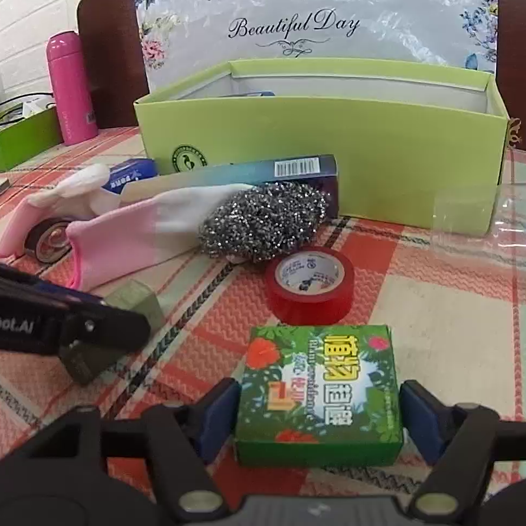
1. From this vantage point, how far off is the green printed box in metres?
0.134 m
2. How wide does the hand have to open to take the green printed box in metres?
0.053 m
3. what is distance between the pink bottle near (x=71, y=86) and the green printed box near (x=320, y=387)
Measure in metres.
0.641 m
